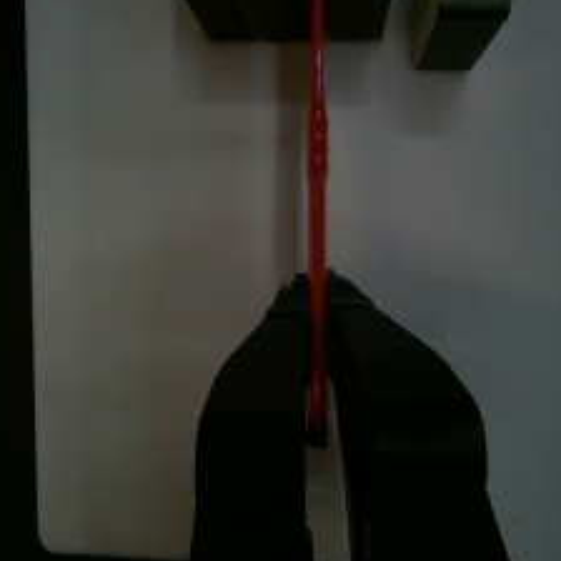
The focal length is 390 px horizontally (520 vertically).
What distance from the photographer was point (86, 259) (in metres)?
0.175

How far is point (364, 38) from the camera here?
15.0 centimetres

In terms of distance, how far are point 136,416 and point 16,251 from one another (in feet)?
0.259

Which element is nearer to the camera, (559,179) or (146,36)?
(559,179)

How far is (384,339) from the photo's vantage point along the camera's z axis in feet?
0.317

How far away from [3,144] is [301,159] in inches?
5.33

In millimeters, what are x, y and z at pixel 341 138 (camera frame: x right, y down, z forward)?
(25, -43, 157)

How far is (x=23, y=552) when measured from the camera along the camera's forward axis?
0.186 m

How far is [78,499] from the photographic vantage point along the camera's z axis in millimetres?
181

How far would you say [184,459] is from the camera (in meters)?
0.173

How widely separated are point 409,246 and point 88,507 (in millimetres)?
166

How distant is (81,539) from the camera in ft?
0.595

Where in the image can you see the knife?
(311, 126)

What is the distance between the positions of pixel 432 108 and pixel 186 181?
10.3 centimetres

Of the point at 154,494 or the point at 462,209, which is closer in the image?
the point at 462,209

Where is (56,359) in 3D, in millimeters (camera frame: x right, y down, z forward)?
(-101, 27, 179)

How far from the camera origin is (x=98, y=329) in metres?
0.176
